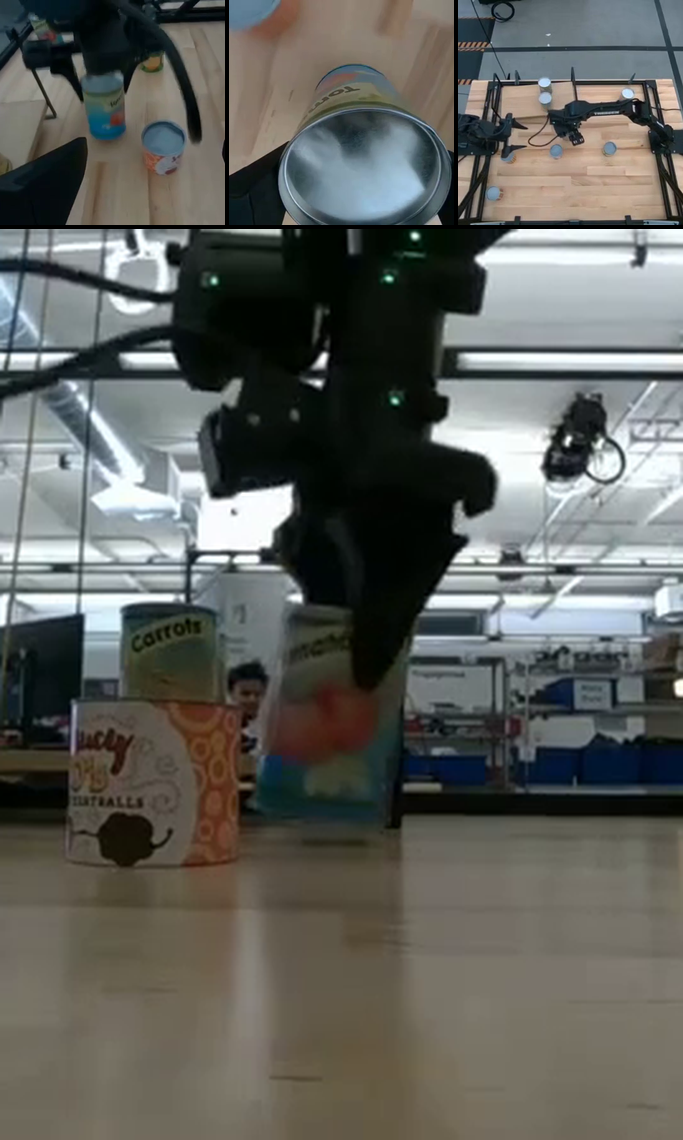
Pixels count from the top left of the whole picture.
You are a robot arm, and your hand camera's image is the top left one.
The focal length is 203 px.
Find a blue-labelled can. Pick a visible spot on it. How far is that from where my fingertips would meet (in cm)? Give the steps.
Where the fingertips would meet: at (160, 149), depth ~ 11.0 cm
Blue-labelled can: at (104, 103), depth ~ 29.5 cm
Forward = object depth - fingertip depth = 29.5 - 11.0 = 18.5 cm
Right of the fingertips ~ -6.4 cm
Down from the fingertips ~ -3.5 cm
Total distance = sqrt(forward**2 + right**2 + down**2) = sqrt(18.5**2 + (-6.4)**2 + (-3.5)**2) = 19.9 cm
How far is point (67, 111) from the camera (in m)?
0.424
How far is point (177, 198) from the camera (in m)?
0.292
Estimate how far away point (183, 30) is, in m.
0.637
